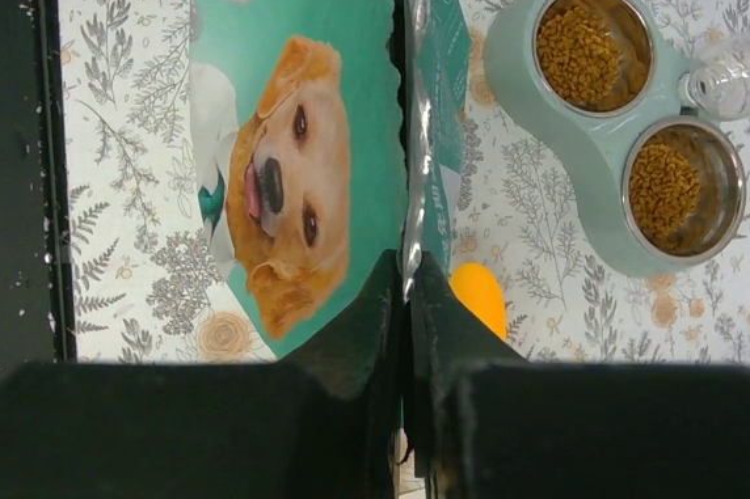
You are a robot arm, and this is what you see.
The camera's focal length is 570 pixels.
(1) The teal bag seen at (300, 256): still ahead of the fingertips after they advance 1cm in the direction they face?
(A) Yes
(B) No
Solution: (A) Yes
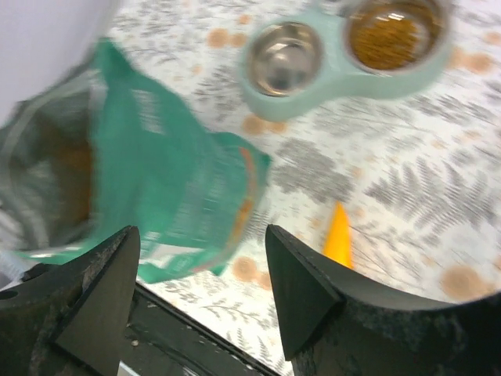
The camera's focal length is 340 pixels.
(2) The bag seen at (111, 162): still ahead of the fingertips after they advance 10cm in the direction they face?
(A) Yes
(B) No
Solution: (B) No
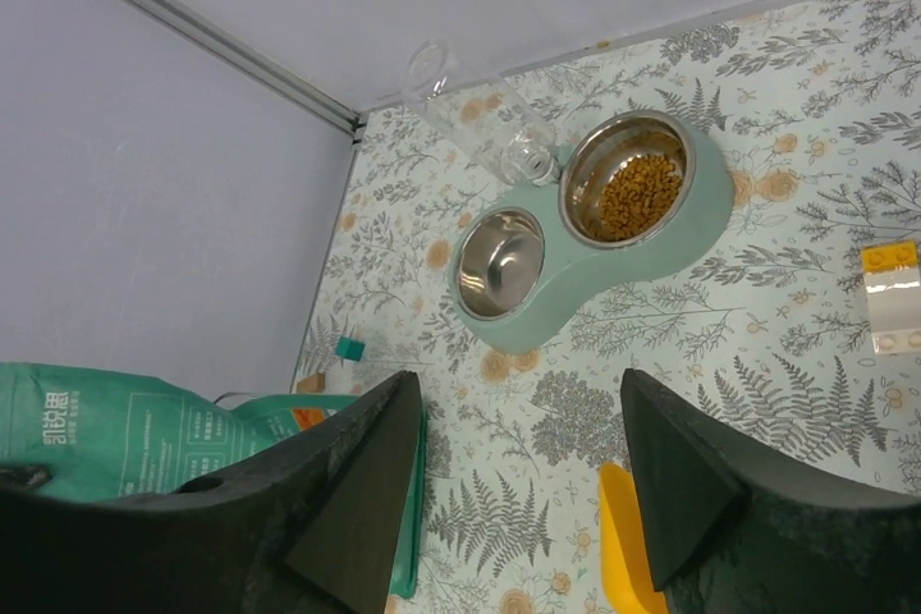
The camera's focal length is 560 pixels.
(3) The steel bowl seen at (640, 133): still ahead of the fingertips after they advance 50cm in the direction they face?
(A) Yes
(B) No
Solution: (B) No
